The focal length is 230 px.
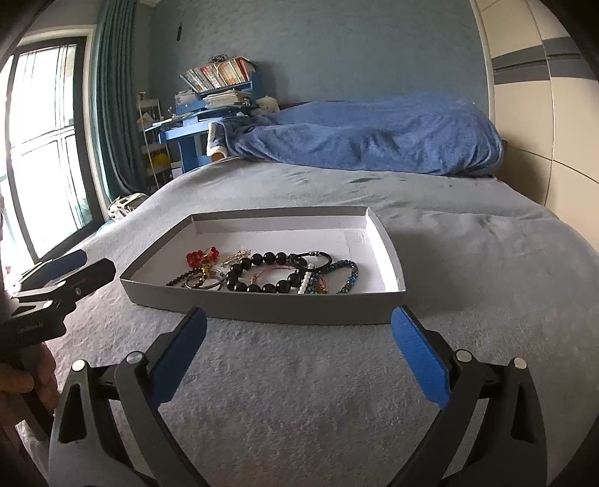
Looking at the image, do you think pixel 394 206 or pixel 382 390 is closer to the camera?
pixel 382 390

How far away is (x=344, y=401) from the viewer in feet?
0.412

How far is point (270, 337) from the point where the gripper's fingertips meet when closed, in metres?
0.070

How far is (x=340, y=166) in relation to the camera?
911 millimetres

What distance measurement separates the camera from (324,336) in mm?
179

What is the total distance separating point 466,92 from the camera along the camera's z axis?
1.140m

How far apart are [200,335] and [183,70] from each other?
7.937ft

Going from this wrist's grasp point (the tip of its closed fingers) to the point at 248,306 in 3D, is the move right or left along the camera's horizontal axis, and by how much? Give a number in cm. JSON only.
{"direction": "left", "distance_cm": 4.1}

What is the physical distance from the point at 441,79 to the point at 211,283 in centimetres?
202.0

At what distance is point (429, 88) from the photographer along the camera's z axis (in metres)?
1.235

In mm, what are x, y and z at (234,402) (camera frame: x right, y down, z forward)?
(-43, 107, 128)

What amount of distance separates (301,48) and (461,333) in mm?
1993

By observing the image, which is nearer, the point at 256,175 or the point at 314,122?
the point at 256,175

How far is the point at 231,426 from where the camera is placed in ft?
0.364

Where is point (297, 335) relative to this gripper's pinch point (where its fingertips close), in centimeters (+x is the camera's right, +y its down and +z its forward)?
(0.0, 3.8, 5.3)

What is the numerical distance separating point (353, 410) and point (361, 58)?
1954mm

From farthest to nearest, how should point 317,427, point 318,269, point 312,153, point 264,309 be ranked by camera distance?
point 312,153 > point 318,269 > point 264,309 > point 317,427

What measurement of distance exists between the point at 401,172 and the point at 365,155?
177 millimetres

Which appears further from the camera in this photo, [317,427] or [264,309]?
[264,309]

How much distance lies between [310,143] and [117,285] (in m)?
0.922

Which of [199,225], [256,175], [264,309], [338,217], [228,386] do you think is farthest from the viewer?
[256,175]

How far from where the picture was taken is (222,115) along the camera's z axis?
4.239ft

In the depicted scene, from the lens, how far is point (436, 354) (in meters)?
0.066

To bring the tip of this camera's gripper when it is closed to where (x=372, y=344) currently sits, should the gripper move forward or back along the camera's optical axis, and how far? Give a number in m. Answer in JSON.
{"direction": "forward", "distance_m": 0.037}

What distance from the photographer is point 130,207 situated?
52.55 inches

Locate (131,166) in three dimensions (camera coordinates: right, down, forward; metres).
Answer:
(-1.538, -0.736, 1.653)

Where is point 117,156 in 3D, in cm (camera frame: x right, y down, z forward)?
(-156.5, -77.9, 145.2)
